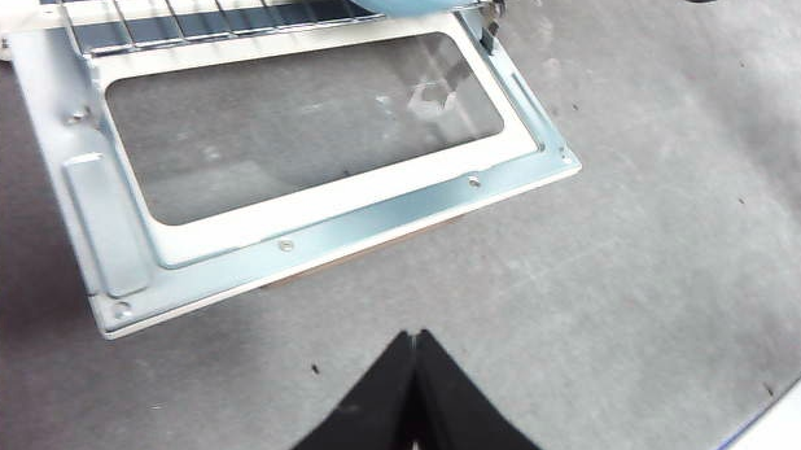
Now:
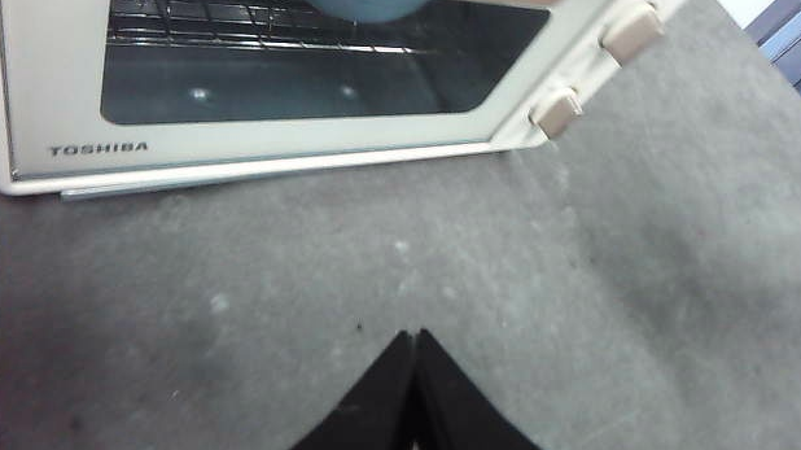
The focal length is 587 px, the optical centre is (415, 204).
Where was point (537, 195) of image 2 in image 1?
[519, 47]
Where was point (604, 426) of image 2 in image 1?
[583, 250]
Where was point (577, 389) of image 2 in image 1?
[557, 221]
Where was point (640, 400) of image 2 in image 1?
[619, 228]
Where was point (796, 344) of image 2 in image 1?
[784, 177]
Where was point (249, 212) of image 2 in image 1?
[231, 73]
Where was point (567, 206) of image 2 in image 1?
[549, 58]
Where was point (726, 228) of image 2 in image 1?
[717, 72]
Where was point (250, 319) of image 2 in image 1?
[242, 167]
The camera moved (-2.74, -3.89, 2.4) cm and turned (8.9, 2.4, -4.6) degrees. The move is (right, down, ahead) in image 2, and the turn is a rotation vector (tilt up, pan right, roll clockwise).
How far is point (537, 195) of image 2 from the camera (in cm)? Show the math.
In image 1: (519, 47)
Lens distortion: small
Corrected for the turn = (519, 47) rotated by (-8.9, -2.4, 4.6) degrees = (500, 150)
Disparity in y = 150 - 195 = -45 px
Pixels from centre = 150 - 204 = -54 px
Depth = (focal length * move down - pixels from centre * move ahead) / disparity = (587 * (-3.89) - (-54) * 2.4) / (-45) = (-2283.43 - (-129.6)) / (-45) = -2153.83 / (-45) = 47.9 cm
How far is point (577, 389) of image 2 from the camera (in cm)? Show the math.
In image 1: (557, 221)
Lens distortion: small
Corrected for the turn = (557, 221) rotated by (-8.9, -2.4, 4.6) degrees = (528, 323)
Disparity in y = 323 - 389 = -66 px
Pixels from centre = 323 - 204 = 119 px
Depth = (focal length * move down - pixels from centre * move ahead) / disparity = (587 * (-3.89) - 119 * 2.4) / (-66) = (-2283.43 - 285.6) / (-66) = -2569.03 / (-66) = 38.9 cm
